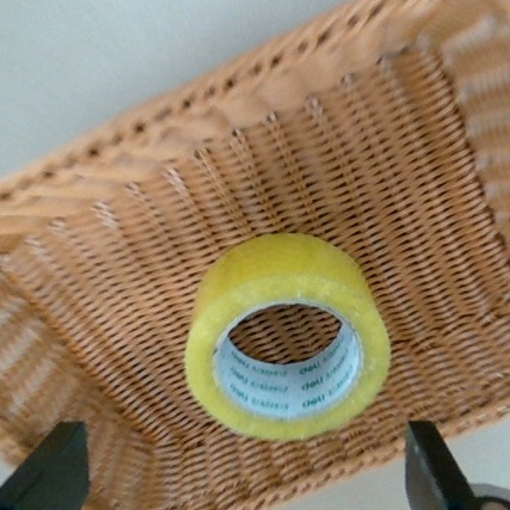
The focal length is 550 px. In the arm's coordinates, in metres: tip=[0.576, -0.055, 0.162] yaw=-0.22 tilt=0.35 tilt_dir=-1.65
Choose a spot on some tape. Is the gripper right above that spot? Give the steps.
Tape: at (276, 285)
Spot straight below the gripper: (248, 220)
Offset right in the image ≈ 0.013 m
Offset up in the image ≈ -0.018 m
Image right, in the arm's axes = (cos(yaw), sin(yaw)) = (cos(-0.22), sin(-0.22)) = (0.976, -0.218)
Image up, in the arm's axes = (-sin(yaw), cos(yaw)) = (0.218, 0.976)
Move = offset right × image right + offset up × image up = 0.013 × (0.976, -0.218) + (-0.018) × (0.218, 0.976) = (0.009, -0.020) m
Goal = tip + move = (0.576, -0.055) + (0.009, -0.020) = (0.585, -0.075) m
Distance to move = √(0.009² + (-0.020)²) = 0.022 m
Lined up (within 0.02 m)? 0.022 ≥ 0.02, so no
